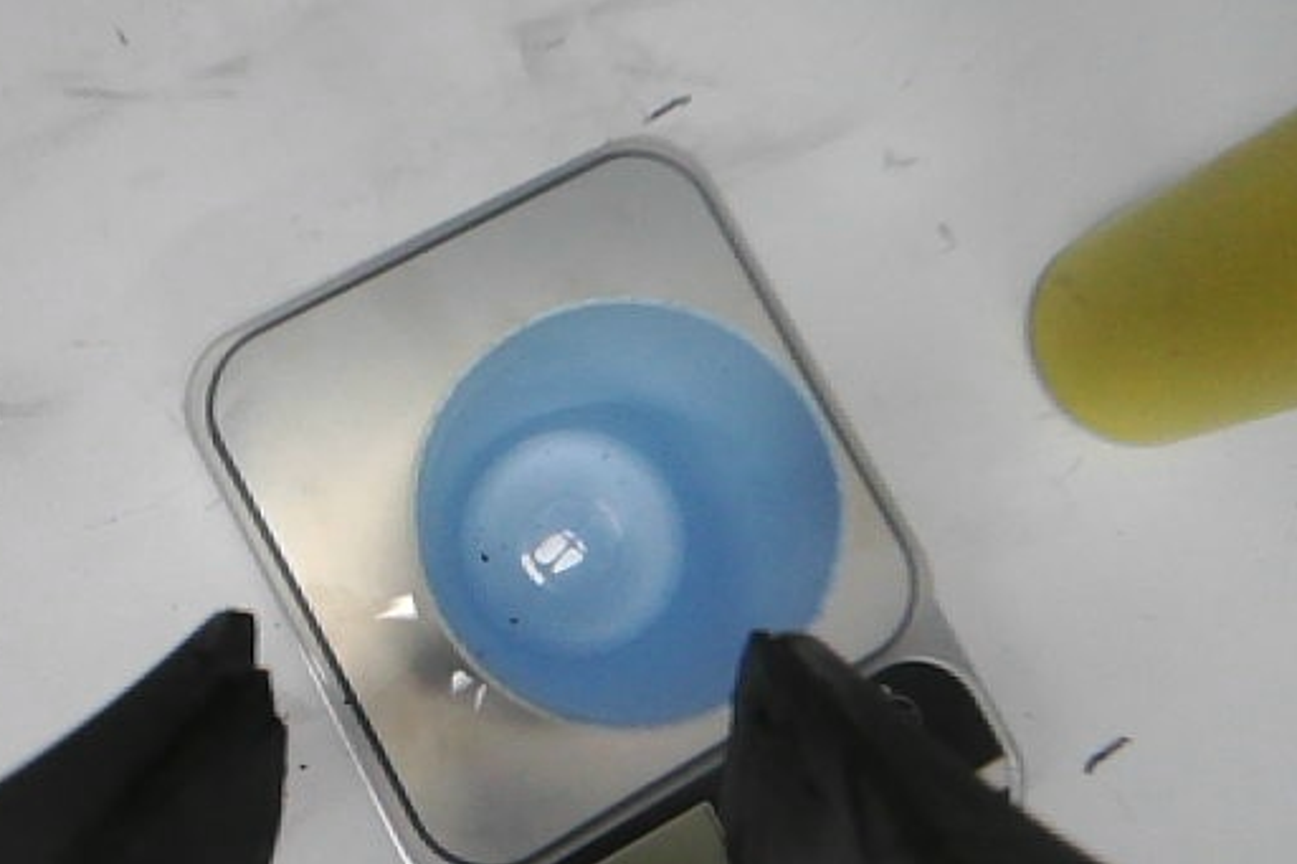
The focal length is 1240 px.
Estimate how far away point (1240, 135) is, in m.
0.375
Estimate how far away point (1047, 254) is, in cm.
36.3
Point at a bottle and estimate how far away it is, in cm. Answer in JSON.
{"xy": [1184, 323], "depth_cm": 29.3}
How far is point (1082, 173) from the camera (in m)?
0.368
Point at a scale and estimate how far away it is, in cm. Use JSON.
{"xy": [556, 834], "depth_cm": 28.4}
